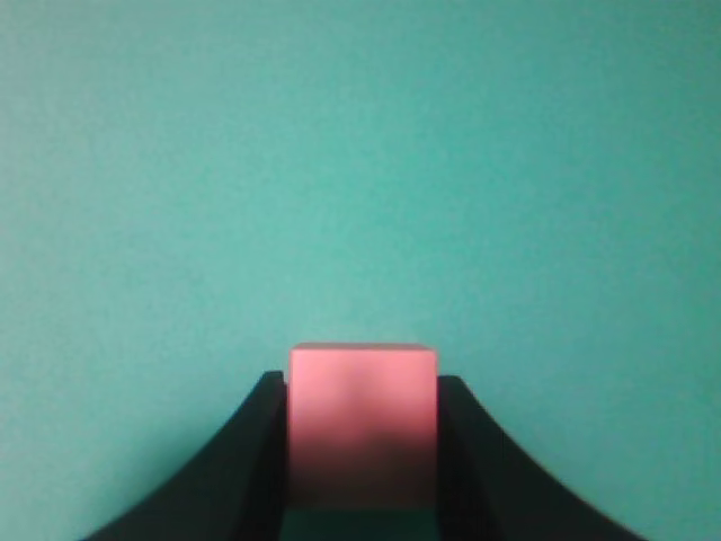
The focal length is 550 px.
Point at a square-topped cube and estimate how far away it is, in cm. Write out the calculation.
Pixel: (362, 399)
Opposite edges: (288, 426), (436, 426)
Size in the image = 436 - 288 = 148 px
Actual size ≈ 2.9 cm
Distance = focal length · actual size / size in the image = 550 · 2.9 / 148 = 10.8 cm
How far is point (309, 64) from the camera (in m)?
0.146
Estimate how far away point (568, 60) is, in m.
0.148
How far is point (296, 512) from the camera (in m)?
0.131
